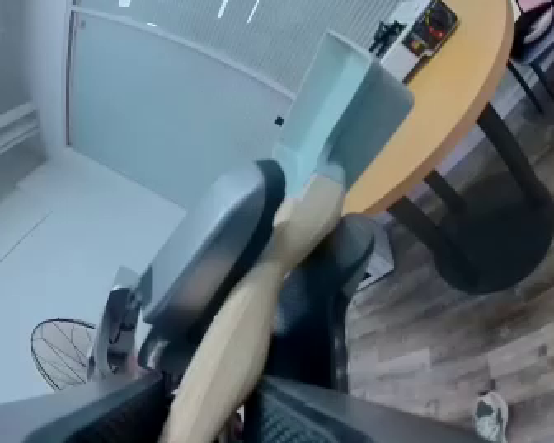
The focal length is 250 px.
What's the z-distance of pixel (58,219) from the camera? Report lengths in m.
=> around 1.36 meters
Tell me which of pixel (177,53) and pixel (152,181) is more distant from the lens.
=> pixel (152,181)
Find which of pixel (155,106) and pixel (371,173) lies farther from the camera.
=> pixel (155,106)
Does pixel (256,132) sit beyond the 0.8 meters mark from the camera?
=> yes
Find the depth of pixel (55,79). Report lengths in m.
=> around 1.18 meters
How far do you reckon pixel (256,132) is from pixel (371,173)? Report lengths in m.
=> around 1.00 meters
